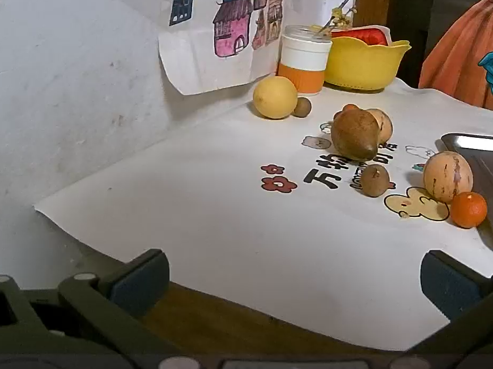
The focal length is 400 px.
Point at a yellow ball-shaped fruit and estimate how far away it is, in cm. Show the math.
Pixel: (274, 97)
Edge pixels: (253, 97), (297, 97)
Size in pixels = 297 - 253 = 44 px
True size: about 5.7 cm
Distance = focal length * true size / size in pixels = 400 * 5.7 / 44 = 51.8 cm
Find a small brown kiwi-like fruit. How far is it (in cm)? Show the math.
Pixel: (375, 181)
Edge pixels: (370, 165), (378, 196)
Size in pixels = sqrt((378 - 370)^2 + (196 - 165)^2) = 32 px
True size: about 2.9 cm
Distance = focal length * true size / size in pixels = 400 * 2.9 / 32 = 36.2 cm
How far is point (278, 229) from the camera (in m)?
0.28
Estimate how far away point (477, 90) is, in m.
1.03
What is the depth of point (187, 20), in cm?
38.8
